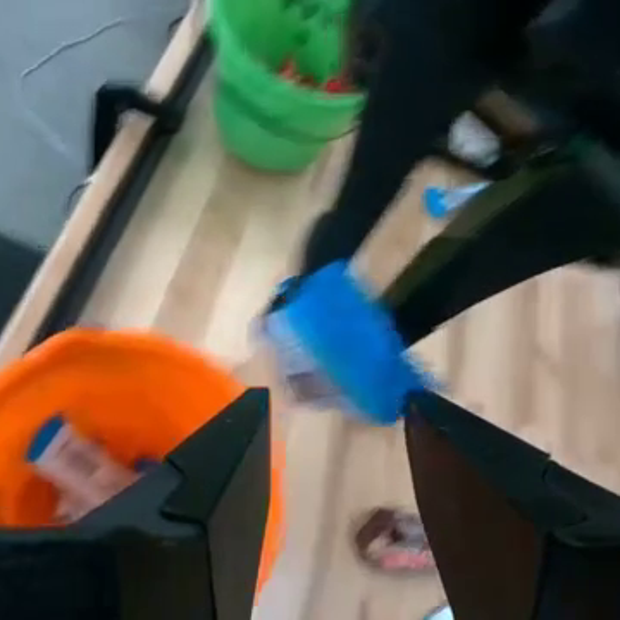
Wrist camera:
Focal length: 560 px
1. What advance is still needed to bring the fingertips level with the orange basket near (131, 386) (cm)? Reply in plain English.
In the gripper's forward direction, the gap from the tips to the orange basket near (131, 386) measures 20.3 cm.
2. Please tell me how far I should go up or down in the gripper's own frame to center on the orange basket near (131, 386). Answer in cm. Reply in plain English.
The up/down offset of the orange basket near (131, 386) from the tool axis, in the gripper's own frame, is 9.9 cm down.
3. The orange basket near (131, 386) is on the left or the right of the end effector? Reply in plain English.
Relative to the end effector, the orange basket near (131, 386) falls on the left.
